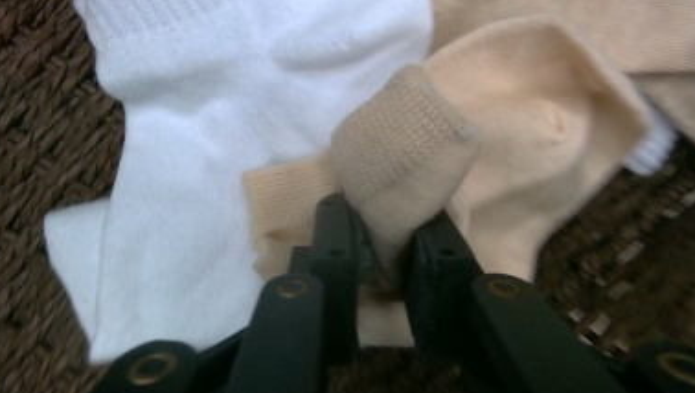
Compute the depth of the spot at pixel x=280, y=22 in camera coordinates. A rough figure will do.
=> roughly 103 mm
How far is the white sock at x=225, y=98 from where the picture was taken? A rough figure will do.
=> roughly 109 mm
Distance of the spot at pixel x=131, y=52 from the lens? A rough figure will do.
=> roughly 100 mm
